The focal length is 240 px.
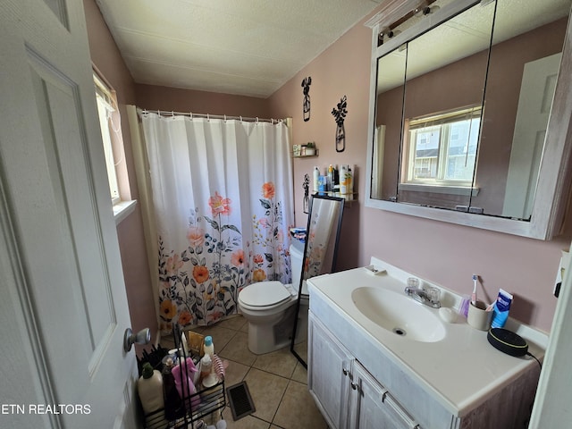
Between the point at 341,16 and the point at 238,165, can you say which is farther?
the point at 238,165

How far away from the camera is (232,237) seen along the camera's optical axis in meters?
2.32

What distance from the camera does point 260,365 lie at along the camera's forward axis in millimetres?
1821

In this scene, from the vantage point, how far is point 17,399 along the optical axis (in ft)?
1.02

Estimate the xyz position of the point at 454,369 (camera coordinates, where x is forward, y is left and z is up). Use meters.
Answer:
(0.75, -0.53, -0.49)

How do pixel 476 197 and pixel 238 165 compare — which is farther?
pixel 238 165

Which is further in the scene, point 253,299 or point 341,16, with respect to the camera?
point 253,299

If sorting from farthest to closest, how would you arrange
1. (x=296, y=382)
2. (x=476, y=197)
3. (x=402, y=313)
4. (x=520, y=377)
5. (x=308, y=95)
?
(x=308, y=95)
(x=296, y=382)
(x=402, y=313)
(x=476, y=197)
(x=520, y=377)

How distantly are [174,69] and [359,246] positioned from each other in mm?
2077

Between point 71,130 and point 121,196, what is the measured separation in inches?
49.0

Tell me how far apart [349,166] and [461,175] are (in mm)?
703

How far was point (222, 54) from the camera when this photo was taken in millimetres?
1771

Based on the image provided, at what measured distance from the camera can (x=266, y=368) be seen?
1.79m

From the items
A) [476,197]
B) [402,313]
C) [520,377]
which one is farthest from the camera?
[402,313]

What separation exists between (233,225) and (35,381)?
77.5 inches

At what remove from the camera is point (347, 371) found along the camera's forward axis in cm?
107

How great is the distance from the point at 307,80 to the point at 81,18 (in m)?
1.65

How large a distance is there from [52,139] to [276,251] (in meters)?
2.18

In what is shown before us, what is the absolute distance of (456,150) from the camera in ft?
3.38

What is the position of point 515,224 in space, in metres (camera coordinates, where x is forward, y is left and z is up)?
(0.84, -0.81, -0.04)

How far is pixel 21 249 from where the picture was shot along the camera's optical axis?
1.13ft

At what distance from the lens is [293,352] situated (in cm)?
191

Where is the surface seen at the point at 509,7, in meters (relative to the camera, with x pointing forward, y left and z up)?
(0.85, -0.80, 0.74)
